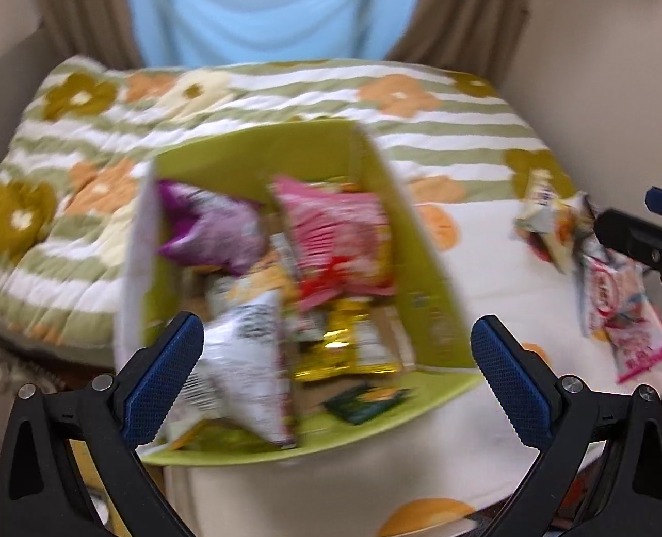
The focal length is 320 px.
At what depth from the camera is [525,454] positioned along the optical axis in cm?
24.5

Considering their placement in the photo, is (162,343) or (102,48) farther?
(102,48)

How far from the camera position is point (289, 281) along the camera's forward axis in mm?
272

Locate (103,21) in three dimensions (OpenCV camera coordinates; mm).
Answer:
(-911, -912, 698)

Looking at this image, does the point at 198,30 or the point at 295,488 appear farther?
the point at 198,30

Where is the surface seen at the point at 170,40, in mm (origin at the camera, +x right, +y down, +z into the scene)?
(-719, -962, 980)

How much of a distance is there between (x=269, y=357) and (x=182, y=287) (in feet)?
0.58

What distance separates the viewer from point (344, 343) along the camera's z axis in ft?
0.86

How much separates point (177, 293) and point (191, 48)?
130.8 centimetres

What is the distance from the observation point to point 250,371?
17.8 centimetres

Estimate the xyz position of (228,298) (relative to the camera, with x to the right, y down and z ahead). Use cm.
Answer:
(-8.7, 2.7, 26.0)

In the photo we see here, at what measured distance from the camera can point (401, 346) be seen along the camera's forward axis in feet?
1.00

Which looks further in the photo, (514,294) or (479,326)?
(514,294)

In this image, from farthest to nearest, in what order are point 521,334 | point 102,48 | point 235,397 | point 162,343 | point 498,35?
1. point 498,35
2. point 102,48
3. point 521,334
4. point 235,397
5. point 162,343

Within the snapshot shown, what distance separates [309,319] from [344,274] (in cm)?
4.8

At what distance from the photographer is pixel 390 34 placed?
3.691 feet

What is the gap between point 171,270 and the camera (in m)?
0.29

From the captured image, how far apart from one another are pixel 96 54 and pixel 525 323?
5.157 ft

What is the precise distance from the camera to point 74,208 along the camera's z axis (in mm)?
560

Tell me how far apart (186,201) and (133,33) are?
4.117 feet

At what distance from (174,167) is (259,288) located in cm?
16.1

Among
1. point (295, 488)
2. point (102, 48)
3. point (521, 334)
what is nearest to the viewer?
point (295, 488)

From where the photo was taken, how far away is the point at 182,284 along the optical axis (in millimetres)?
318
